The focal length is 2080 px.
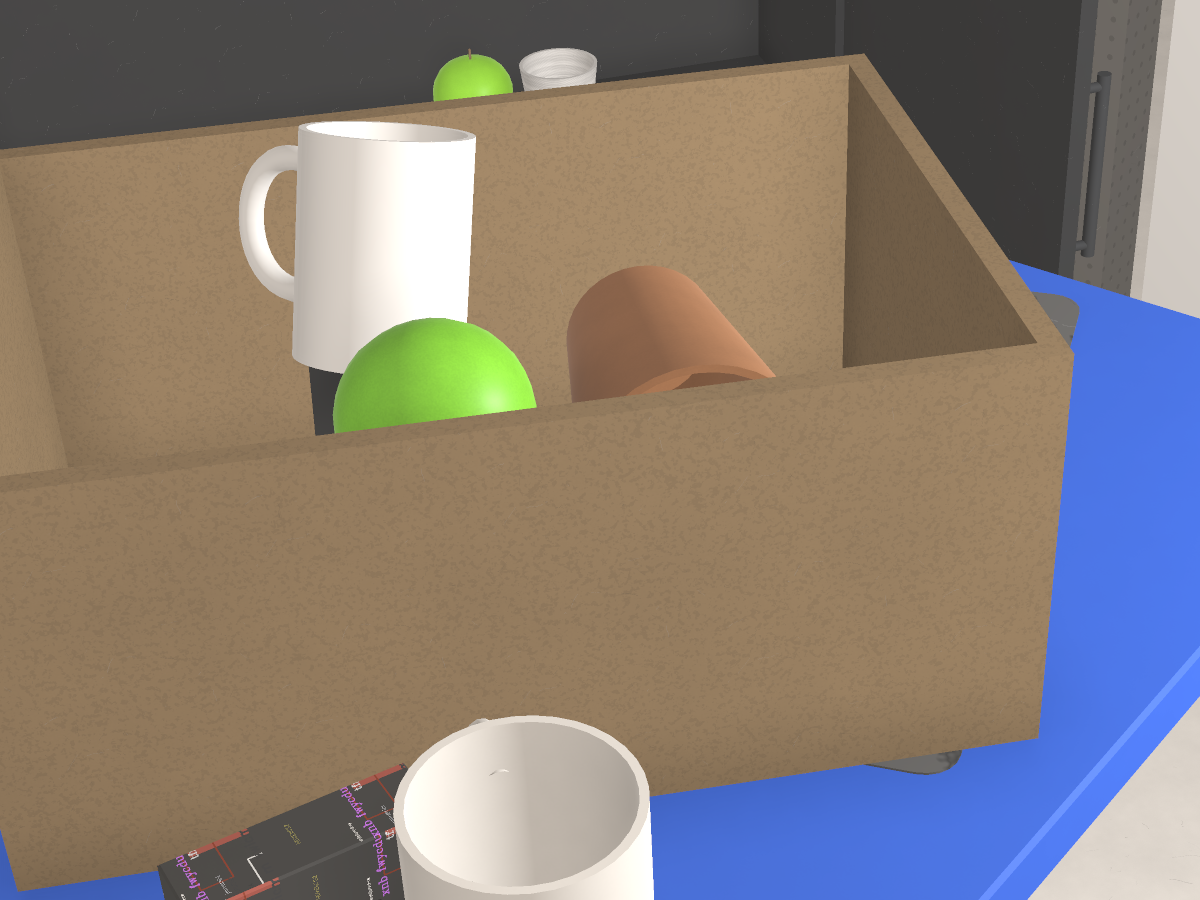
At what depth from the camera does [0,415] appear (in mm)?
784

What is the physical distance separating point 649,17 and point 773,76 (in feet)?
4.183

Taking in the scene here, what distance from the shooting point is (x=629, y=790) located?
0.627 meters

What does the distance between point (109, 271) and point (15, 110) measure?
1.202m

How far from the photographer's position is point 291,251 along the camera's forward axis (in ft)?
2.965

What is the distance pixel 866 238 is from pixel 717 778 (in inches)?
10.40

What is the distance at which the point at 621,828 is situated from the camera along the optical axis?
64.3 centimetres

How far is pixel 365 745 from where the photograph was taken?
0.735 m

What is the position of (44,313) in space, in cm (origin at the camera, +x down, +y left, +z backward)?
(-5.9, 24.0, -90.0)

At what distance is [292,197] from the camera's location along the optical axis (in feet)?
2.920

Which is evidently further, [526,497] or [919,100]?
[919,100]

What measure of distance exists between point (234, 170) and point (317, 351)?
127 millimetres

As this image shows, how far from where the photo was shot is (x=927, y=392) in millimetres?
692

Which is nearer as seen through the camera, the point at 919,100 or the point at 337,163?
the point at 337,163

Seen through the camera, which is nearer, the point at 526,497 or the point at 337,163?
the point at 526,497

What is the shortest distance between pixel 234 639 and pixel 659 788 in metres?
0.172

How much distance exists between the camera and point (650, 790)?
2.525 feet

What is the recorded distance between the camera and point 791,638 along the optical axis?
741 millimetres

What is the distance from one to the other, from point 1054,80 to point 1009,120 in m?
0.087

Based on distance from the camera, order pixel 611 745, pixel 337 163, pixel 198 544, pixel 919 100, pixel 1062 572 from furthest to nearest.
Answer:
pixel 919 100 > pixel 1062 572 > pixel 337 163 > pixel 198 544 > pixel 611 745

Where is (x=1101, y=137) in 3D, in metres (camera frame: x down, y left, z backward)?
(-0.245, -0.394, -1.635)

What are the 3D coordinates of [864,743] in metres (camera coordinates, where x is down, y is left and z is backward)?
(0.109, -0.098, -0.775)

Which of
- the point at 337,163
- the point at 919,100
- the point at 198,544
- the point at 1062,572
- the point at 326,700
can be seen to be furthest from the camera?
the point at 919,100
